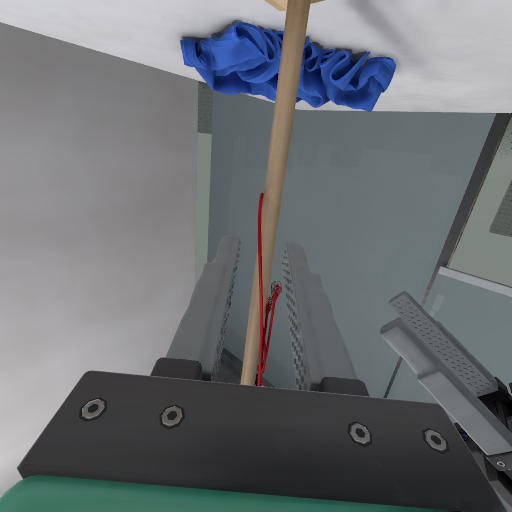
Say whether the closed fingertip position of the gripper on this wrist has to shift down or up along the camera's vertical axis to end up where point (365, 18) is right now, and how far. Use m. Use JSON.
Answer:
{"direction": "up", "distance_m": 0.193}

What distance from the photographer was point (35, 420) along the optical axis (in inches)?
35.00

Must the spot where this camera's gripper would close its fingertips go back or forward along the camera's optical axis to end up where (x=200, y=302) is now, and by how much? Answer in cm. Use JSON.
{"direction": "back", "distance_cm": 6.7}

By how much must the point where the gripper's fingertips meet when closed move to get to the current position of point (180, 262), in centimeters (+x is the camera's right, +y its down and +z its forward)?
(-31.9, 3.0, 96.0)

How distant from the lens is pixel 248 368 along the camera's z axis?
0.248 m

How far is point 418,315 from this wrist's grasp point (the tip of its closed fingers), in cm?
15.5

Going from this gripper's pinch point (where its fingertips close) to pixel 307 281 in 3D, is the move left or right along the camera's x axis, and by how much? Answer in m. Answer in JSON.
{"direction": "right", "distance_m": 0.020}

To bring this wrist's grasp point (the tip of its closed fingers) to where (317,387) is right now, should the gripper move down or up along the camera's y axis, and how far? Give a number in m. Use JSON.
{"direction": "down", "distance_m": 0.040}

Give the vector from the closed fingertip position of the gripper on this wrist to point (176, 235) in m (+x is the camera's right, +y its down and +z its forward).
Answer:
(-0.319, -0.078, 0.900)

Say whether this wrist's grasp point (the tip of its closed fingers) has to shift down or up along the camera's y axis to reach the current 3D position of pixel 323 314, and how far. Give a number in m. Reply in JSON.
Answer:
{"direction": "down", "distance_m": 0.025}

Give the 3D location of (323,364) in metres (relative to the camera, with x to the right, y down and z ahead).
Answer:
(0.020, 0.032, 0.080)

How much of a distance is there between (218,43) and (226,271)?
0.886 ft

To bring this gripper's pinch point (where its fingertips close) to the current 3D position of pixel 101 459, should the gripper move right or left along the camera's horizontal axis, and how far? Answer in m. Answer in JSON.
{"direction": "left", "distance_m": 0.029}

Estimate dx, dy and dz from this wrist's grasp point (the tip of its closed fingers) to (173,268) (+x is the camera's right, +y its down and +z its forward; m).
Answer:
(-0.343, 0.055, 0.942)

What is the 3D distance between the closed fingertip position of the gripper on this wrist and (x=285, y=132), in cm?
8.2

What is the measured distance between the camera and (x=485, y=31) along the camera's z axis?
0.222 m

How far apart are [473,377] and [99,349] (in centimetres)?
109.2

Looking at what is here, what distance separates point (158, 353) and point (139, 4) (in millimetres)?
1213

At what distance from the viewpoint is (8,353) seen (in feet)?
2.520

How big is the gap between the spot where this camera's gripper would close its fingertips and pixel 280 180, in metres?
0.057
